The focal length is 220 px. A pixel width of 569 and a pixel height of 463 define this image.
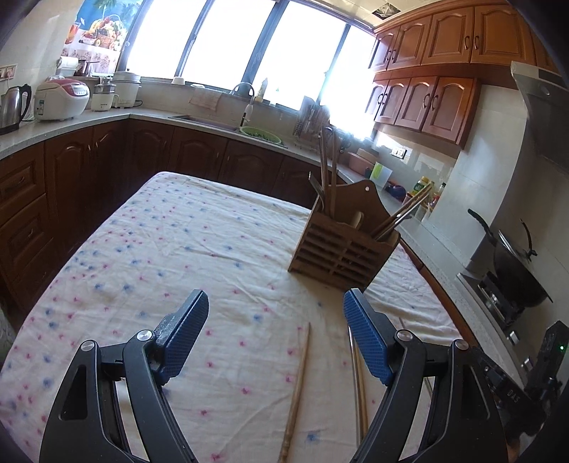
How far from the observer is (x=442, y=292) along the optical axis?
0.463m

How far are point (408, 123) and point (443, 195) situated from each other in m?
0.554

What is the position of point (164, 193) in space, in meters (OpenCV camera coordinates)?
(-0.245, -0.091, 0.444)

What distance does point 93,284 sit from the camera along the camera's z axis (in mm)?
195

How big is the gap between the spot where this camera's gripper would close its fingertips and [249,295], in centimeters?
16.9

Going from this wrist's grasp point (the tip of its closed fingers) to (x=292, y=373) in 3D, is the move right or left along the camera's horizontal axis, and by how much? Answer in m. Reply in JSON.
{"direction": "right", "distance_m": 0.020}

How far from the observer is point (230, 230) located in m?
0.409

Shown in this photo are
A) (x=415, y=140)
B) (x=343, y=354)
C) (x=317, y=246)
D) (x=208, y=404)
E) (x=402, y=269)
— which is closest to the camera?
(x=208, y=404)

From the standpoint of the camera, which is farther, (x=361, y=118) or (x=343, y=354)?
(x=361, y=118)

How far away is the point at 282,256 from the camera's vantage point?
398mm

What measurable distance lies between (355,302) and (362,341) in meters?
0.021

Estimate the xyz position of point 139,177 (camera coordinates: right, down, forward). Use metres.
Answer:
(-0.900, -0.381, 1.247)

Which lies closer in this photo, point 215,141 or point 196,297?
point 196,297

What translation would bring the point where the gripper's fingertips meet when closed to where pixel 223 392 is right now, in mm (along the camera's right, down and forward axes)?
(-47, 115, 34)

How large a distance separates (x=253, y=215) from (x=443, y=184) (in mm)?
1213

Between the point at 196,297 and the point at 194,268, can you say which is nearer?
the point at 196,297

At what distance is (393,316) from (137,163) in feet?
5.044

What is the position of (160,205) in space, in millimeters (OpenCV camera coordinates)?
(-226, -57, 397)

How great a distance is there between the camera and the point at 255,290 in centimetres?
30.0

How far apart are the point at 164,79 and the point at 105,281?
6.772 ft

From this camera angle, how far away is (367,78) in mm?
1543

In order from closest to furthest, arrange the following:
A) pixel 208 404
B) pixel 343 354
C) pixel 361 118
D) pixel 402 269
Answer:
pixel 208 404 < pixel 343 354 < pixel 402 269 < pixel 361 118

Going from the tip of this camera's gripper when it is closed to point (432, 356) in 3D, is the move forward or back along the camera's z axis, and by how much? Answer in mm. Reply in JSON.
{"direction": "back", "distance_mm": 73}

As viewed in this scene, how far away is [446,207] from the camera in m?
0.797

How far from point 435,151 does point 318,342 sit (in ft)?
5.016

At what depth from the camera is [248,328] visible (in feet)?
0.796

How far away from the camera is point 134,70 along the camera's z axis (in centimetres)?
135.2
